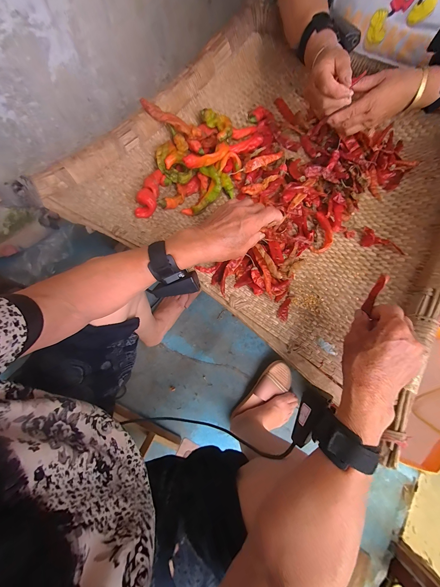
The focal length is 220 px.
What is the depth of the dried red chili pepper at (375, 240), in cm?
41.1
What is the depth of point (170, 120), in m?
0.422
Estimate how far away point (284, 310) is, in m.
0.373
